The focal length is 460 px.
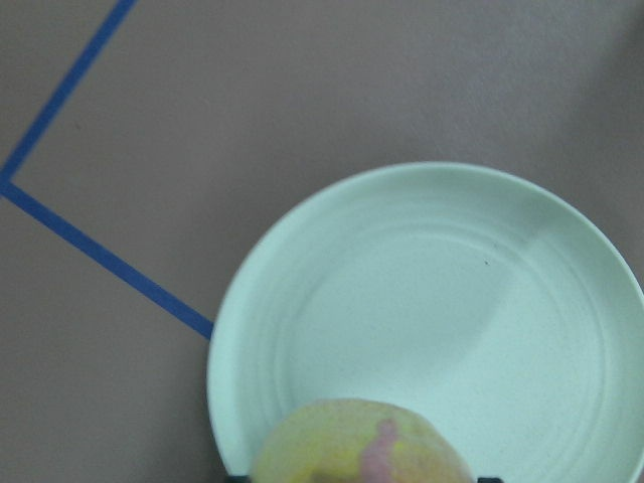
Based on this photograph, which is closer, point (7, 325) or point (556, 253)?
point (556, 253)

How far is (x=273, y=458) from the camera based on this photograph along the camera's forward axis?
0.172 m

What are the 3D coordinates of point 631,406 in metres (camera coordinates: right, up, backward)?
(0.165, -0.089, -0.246)

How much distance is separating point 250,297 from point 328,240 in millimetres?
54

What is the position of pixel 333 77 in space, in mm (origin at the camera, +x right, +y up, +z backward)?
(7, 96, -276)

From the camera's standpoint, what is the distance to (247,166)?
0.277 metres

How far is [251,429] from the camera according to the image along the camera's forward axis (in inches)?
9.94

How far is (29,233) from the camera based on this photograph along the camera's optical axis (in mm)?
285

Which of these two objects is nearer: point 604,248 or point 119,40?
point 604,248

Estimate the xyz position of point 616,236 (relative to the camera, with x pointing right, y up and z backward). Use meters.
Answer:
(0.167, 0.002, -0.262)

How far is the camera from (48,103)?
0.944 ft

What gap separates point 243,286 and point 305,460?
116mm

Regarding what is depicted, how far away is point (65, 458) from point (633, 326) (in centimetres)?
33.2

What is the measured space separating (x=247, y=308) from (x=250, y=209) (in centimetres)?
5.9

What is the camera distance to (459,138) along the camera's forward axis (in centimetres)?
27.0

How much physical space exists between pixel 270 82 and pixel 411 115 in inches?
3.39

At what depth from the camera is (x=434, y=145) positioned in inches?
10.64

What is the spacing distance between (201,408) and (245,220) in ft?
0.373

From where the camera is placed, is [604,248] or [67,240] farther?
[67,240]

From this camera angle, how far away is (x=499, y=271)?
25.8 cm

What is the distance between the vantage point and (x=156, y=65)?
0.929 ft
